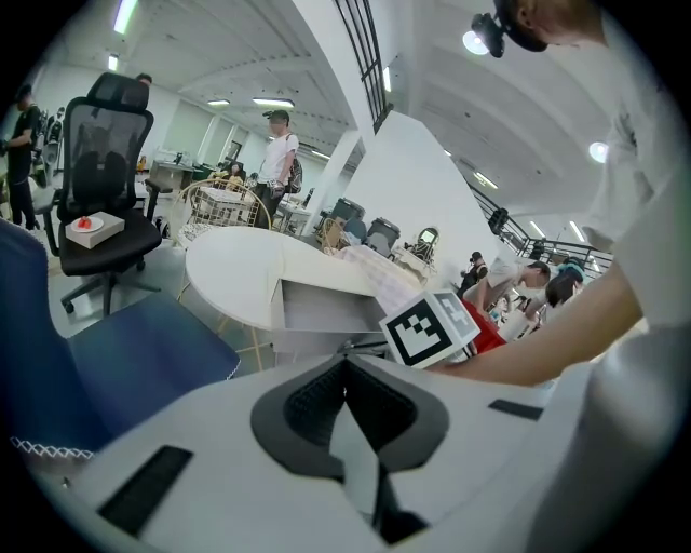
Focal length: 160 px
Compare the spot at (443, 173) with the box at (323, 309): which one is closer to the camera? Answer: box at (323, 309)
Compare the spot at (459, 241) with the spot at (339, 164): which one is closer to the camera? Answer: spot at (339, 164)
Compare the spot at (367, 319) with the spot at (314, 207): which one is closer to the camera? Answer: spot at (367, 319)
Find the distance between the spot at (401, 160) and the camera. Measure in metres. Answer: 3.14
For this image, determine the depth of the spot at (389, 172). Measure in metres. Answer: 3.27
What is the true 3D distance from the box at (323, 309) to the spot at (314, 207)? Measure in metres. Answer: 3.08
